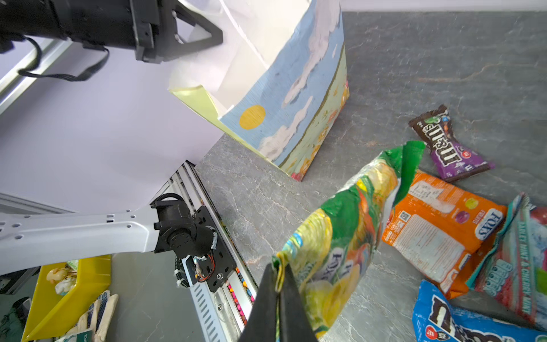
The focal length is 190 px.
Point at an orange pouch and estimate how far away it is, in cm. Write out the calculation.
Pixel: (441, 223)
Endpoints: (411, 263), (464, 190)
Size in pixels = sqrt((464 - 411)**2 + (263 - 190)**2) = 90 px
Physical size ~ 11.7 cm
Distance = focal length * physical size / size in pixels = 190 * 11.7 / 90 = 24.7 cm
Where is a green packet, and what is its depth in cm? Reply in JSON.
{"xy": [329, 250], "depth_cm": 9.6}
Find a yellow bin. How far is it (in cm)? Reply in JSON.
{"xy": [55, 312], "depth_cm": 48.7}
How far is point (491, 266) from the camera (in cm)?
22.1
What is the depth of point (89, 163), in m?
0.513
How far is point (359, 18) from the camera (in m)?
0.592
